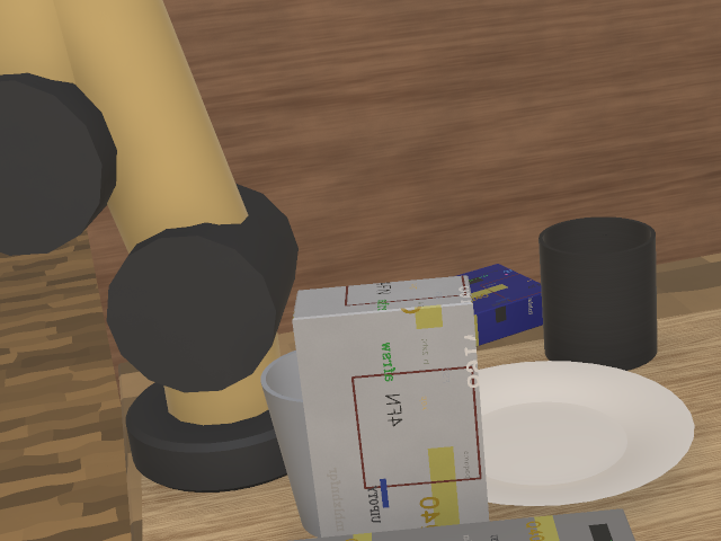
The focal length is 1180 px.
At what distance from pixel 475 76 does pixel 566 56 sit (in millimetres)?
89

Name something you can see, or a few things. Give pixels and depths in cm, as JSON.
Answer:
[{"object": "mug", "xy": [599, 292], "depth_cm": 82.3}, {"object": "plate", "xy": [576, 432], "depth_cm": 76.1}]

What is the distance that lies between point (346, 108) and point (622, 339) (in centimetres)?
36.3

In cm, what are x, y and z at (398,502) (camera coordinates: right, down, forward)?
(1.9, 11.7, 59.7)

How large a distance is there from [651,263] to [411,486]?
0.32 metres

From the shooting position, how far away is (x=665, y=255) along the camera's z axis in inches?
46.79

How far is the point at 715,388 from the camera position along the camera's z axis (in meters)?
0.81

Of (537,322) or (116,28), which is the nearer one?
(116,28)

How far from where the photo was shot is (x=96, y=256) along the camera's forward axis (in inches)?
41.78

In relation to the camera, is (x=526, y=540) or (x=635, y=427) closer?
(x=526, y=540)

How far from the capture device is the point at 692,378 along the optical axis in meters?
0.82

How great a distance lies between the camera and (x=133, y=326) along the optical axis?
719mm

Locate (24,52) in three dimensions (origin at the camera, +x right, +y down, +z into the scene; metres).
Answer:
(-0.189, -0.123, 0.671)

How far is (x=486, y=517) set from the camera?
0.60m

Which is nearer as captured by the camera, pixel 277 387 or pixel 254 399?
pixel 277 387

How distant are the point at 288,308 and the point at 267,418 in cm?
36.5

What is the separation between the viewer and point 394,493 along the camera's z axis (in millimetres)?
595

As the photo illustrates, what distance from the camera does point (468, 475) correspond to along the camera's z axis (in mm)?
591
